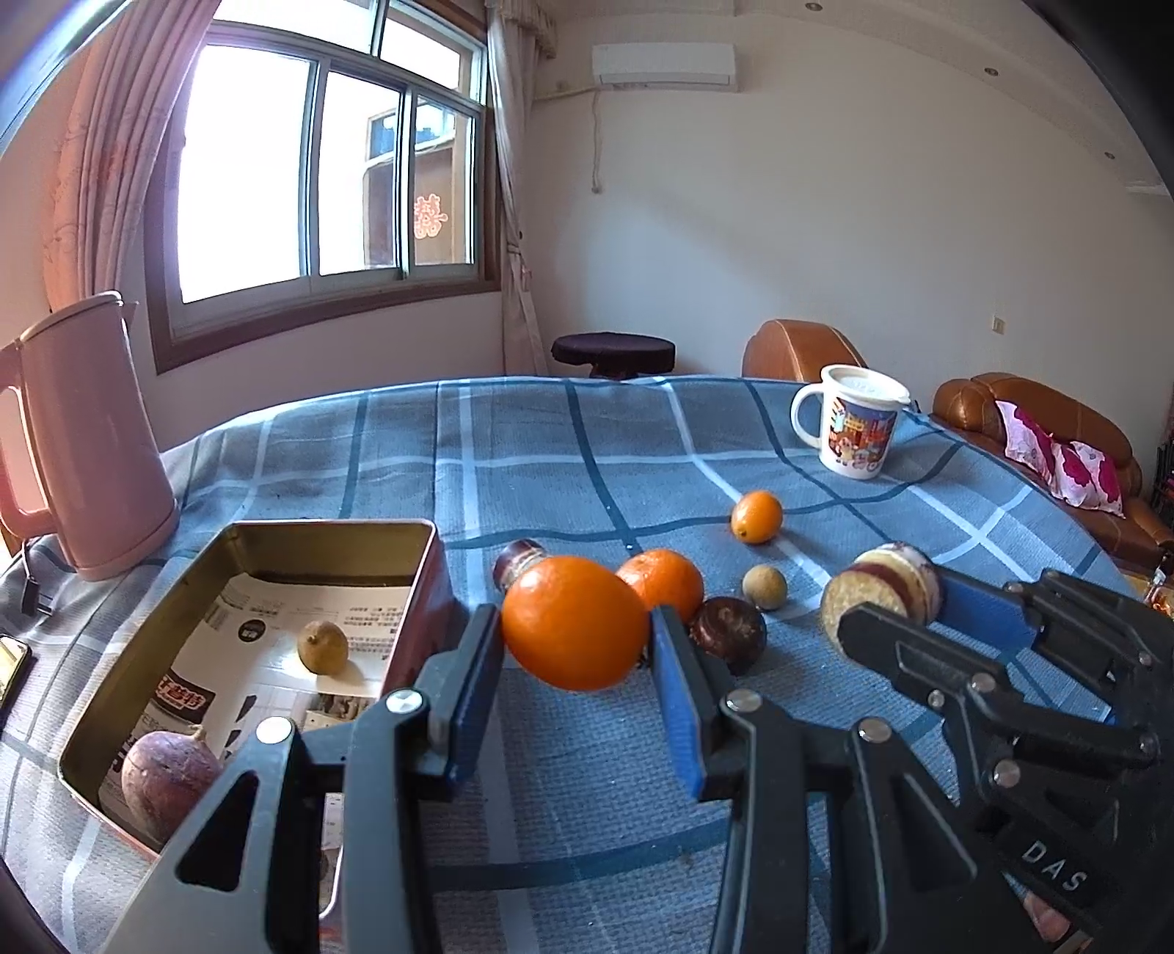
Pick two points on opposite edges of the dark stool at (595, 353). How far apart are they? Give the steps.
Actual size ≈ 59.1 cm
Edge pixels: (550, 349), (674, 362)
Apparent size = √((674 − 550)² + (362 − 349)²) = 125 px
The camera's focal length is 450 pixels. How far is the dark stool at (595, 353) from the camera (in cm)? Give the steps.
Depth = focal length × actual size ÷ apparent size = 450 × 59.1 ÷ 125 = 212.8 cm
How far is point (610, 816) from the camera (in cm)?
13.5
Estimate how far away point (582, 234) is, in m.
2.219
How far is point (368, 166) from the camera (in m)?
1.239
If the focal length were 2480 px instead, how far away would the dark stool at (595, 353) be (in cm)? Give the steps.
Depth = focal length × actual size ÷ apparent size = 2480 × 59.1 ÷ 125 = 1172.5 cm
